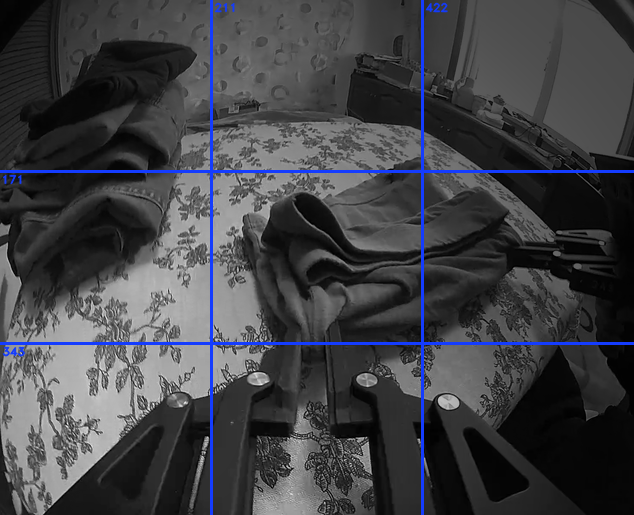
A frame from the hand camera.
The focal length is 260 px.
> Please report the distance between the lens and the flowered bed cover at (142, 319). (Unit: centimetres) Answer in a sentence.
The photo places the flowered bed cover at (142, 319) at a depth of 13.9 cm.
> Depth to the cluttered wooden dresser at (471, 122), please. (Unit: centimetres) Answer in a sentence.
From where the picture was taken, the cluttered wooden dresser at (471, 122) is about 117.3 cm away.
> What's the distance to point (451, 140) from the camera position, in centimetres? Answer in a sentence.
The camera is separated from point (451, 140) by 134.7 cm.
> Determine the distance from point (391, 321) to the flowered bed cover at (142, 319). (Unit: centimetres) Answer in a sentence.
The direct distance between point (391, 321) and the flowered bed cover at (142, 319) works out to 15.2 cm.
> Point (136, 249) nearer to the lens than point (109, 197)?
No.
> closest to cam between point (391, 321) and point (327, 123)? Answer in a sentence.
Between point (391, 321) and point (327, 123), the one that comes first in depth is point (391, 321).
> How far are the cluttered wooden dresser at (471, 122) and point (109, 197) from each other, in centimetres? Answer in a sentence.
distance from the cluttered wooden dresser at (471, 122) to point (109, 197) is roughly 162.7 cm
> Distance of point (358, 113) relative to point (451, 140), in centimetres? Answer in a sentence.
distance from point (451, 140) to point (358, 113) is roughly 100.2 cm
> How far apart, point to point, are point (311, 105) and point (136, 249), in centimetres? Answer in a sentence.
Between point (311, 105) and point (136, 249), the distance is 222.9 cm.
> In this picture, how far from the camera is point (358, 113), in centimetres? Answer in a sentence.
The distance from the camera to point (358, 113) is 205.2 cm.
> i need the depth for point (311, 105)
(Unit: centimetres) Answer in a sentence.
Measured from the camera, point (311, 105) is 199.4 cm away.
